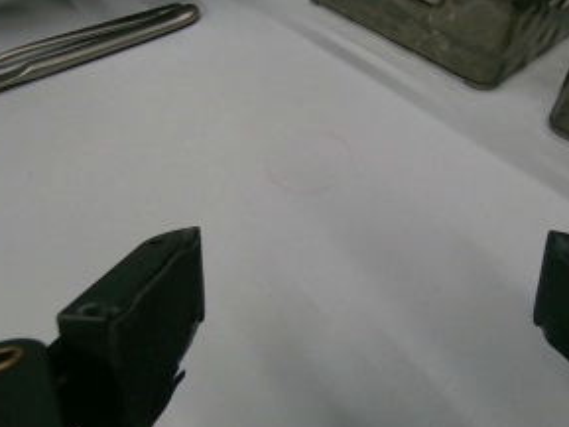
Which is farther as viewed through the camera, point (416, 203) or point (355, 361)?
point (416, 203)

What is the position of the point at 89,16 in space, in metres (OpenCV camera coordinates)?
(-0.135, -0.137, 0.313)

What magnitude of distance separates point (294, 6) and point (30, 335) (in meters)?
0.241

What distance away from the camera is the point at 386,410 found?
12.5 cm

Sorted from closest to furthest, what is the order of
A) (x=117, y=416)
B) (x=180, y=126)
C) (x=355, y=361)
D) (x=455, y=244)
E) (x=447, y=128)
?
(x=117, y=416)
(x=355, y=361)
(x=455, y=244)
(x=447, y=128)
(x=180, y=126)

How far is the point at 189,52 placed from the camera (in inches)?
10.55

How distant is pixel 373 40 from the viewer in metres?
0.250

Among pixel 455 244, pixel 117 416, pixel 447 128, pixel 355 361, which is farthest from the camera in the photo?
pixel 447 128

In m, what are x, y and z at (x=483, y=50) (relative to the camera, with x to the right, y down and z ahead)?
(0.095, -0.078, 0.196)

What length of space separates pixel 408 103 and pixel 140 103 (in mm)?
143

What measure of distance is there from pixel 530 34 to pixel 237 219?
0.167 meters

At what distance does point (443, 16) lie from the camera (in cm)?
20.4

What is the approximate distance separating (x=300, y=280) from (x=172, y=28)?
207mm

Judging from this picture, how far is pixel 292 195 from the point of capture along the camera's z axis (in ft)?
0.603

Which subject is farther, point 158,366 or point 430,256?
point 430,256

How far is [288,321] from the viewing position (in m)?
0.148

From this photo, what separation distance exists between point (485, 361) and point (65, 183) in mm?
192

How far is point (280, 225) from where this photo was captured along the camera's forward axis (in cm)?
17.5

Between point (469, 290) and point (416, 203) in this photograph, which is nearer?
point (469, 290)

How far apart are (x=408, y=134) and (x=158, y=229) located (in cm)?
11.9

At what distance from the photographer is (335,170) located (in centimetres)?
18.9

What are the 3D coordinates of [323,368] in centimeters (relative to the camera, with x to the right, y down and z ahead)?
(1.3, 5.0, 13.6)

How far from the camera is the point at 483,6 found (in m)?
0.182
